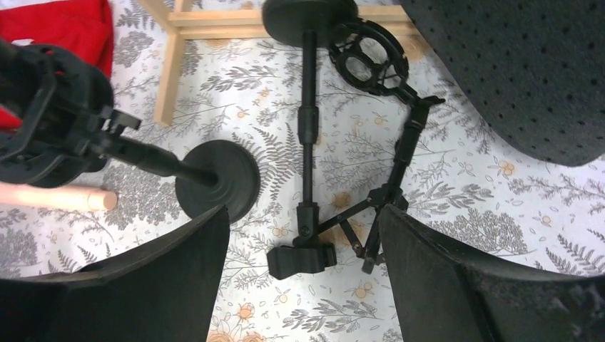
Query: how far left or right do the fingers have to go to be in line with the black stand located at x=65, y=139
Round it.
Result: 17 centimetres to the left.
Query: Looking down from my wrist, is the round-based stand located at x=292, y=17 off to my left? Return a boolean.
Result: True
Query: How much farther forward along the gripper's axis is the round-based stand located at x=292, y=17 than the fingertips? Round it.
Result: 27 centimetres.
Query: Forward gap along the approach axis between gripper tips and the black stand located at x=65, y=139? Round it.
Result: 8 centimetres.
